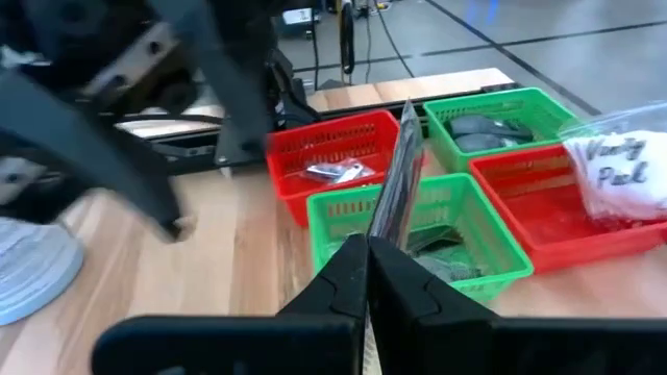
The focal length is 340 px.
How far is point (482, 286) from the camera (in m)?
0.242
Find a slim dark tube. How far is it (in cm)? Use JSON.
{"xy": [398, 188], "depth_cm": 13.7}
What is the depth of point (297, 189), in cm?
39.4
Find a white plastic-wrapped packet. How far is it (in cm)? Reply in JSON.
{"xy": [617, 173], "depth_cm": 28.9}
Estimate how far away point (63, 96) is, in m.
0.125
